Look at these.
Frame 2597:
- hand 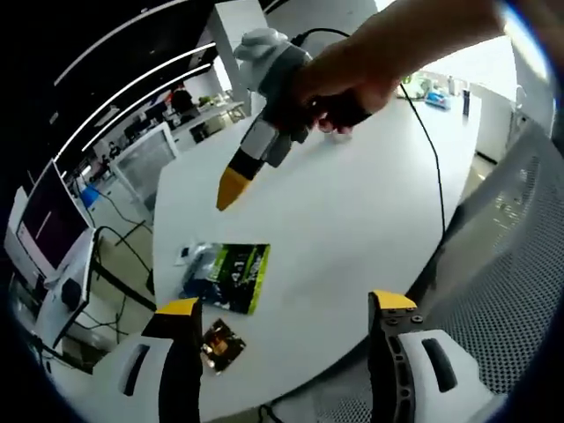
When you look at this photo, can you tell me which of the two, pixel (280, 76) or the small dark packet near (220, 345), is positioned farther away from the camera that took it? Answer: The small dark packet near (220, 345).
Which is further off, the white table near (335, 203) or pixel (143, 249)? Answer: Pixel (143, 249).
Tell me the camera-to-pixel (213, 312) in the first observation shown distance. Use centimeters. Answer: 22.9cm.
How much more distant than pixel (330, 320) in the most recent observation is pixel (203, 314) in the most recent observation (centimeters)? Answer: 4.3cm.
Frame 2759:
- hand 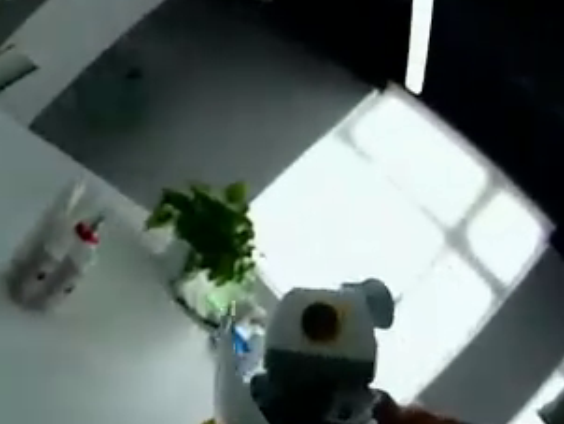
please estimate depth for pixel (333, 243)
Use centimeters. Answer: 269.3cm.
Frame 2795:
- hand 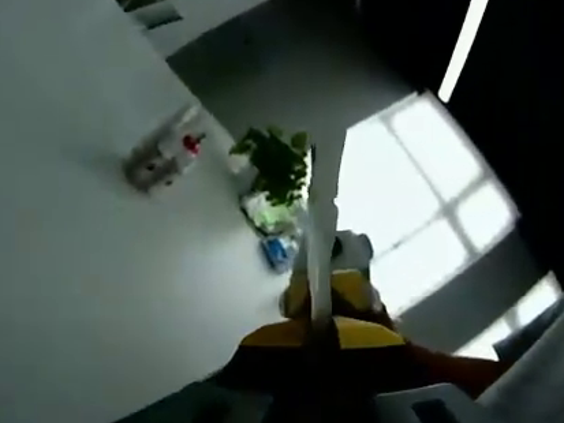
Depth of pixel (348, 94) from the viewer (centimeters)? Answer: 279.6cm.
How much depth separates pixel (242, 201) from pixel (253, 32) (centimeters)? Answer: 199.9cm.
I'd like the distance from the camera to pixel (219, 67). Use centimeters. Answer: 314.2cm.
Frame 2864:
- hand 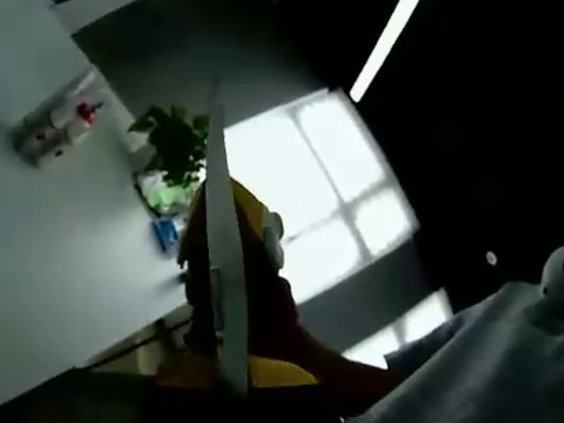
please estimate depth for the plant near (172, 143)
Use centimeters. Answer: 112.2cm.
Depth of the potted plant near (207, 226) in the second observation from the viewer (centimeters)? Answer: 124.0cm.
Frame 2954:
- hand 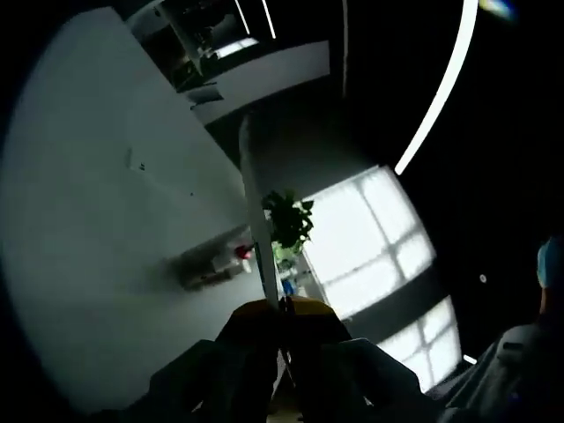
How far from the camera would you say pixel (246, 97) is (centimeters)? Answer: 243.5cm.
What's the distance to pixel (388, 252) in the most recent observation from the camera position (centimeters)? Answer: 230.4cm.
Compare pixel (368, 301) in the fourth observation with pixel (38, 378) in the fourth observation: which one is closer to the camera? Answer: Pixel (38, 378) in the fourth observation.
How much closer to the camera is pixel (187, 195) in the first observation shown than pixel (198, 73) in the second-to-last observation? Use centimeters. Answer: 217.6cm.
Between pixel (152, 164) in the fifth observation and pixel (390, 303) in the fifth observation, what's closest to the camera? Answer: Pixel (152, 164) in the fifth observation.
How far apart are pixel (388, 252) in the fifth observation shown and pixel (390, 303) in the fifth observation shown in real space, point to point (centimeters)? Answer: 74.4cm.
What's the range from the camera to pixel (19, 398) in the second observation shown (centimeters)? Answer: 30.3cm.
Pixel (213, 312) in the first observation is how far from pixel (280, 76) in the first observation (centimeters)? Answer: 30.1cm.
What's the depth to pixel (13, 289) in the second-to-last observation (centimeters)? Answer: 21.6cm.
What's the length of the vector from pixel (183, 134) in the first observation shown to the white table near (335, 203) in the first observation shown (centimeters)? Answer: 232.6cm.
